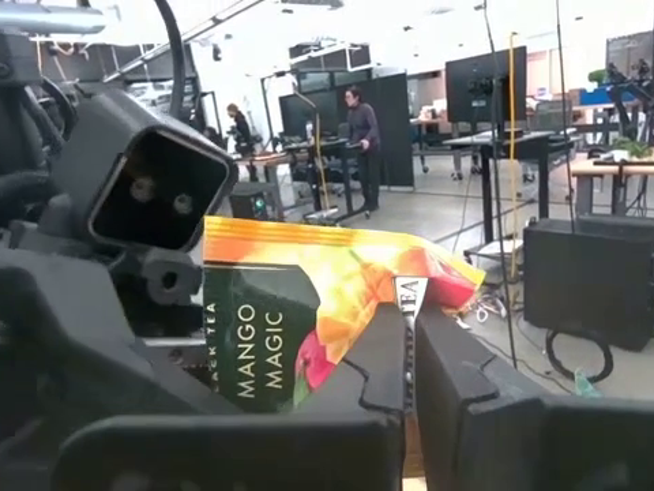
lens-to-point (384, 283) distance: 107 millimeters
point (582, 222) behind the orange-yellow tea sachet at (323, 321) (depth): 2009 millimeters
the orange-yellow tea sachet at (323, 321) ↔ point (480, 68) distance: 3006 millimeters
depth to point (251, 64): 5330 millimeters
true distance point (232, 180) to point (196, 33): 5620 millimeters
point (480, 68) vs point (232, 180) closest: Point (232, 180)
